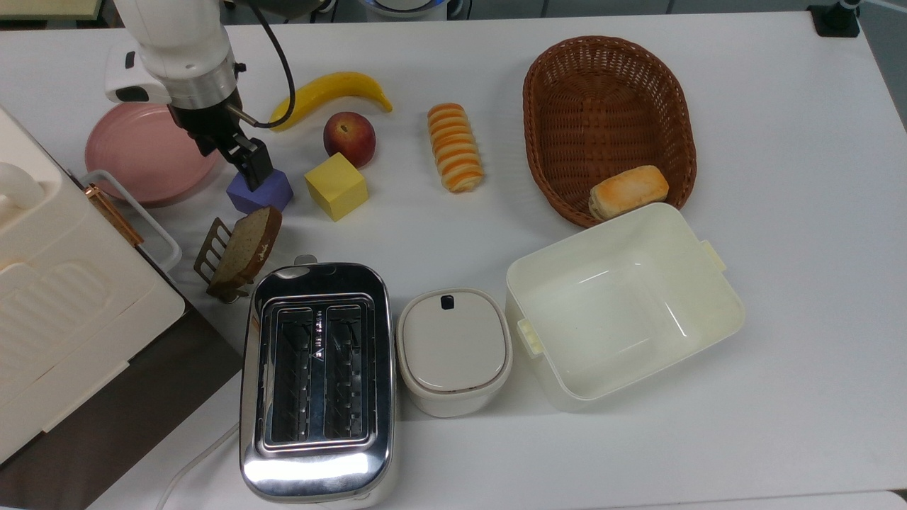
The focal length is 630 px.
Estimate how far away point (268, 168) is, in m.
0.772
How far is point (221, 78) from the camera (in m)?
0.642
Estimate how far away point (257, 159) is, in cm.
73.9
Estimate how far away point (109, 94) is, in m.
0.638
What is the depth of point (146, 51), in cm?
59.6
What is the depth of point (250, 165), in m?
0.737
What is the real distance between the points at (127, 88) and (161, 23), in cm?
11.2
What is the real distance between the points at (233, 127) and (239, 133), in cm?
1.7
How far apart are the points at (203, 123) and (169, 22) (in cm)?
15.0
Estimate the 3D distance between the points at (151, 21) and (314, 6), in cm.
15.8
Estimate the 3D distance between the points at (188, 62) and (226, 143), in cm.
14.6
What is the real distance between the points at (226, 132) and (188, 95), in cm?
8.1
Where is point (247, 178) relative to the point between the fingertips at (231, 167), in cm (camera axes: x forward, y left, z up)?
-4.0, -3.4, -2.0
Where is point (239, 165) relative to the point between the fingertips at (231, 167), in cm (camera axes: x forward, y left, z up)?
-6.7, -3.3, -0.7
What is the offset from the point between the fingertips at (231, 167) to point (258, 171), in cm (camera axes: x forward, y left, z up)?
-6.1, -5.5, -1.3
